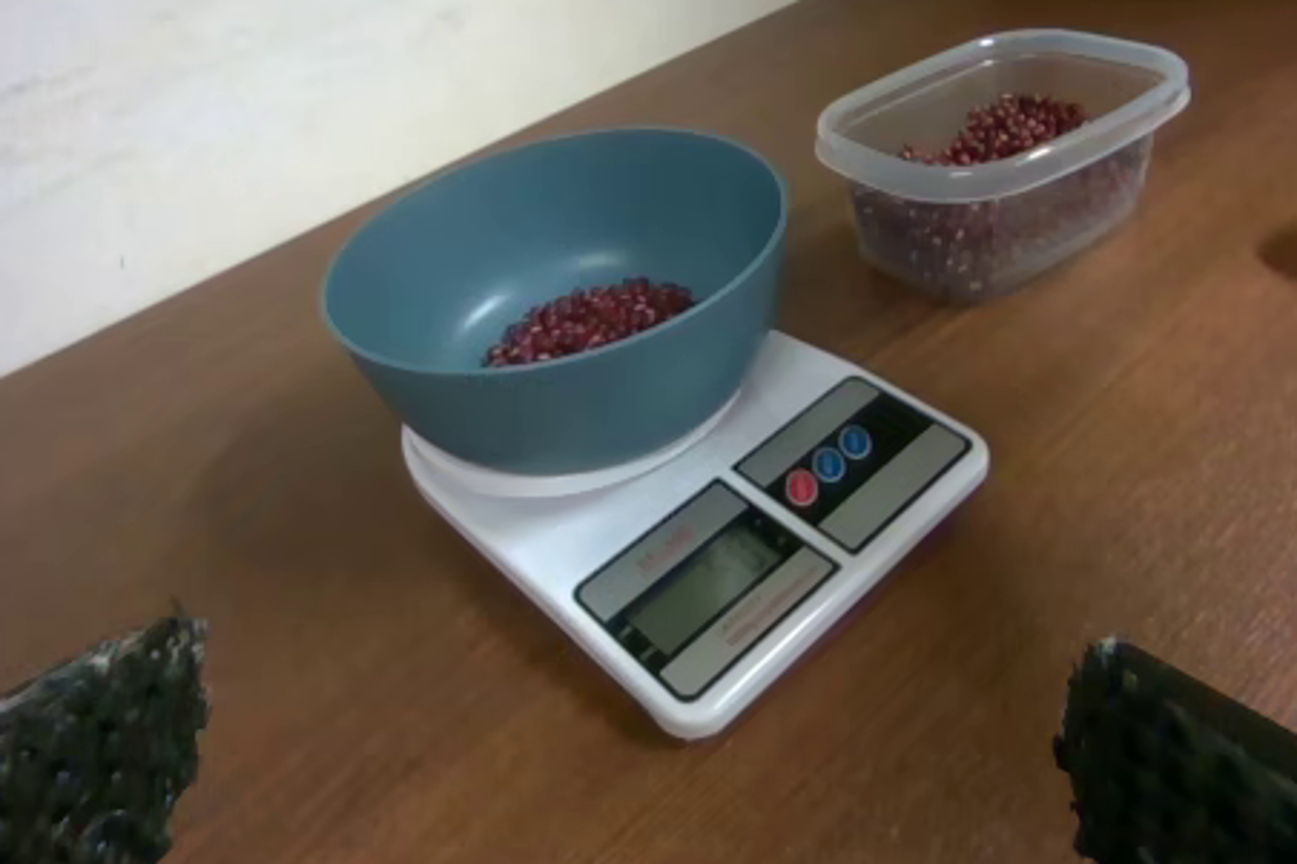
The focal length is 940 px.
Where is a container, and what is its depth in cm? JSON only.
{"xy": [965, 228], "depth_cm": 39.0}
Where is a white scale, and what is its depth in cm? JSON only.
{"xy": [695, 555], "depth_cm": 30.6}
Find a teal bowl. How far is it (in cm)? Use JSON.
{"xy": [581, 210], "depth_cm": 41.0}
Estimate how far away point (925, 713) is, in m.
0.268
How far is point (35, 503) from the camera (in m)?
0.436
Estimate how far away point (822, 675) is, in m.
0.284
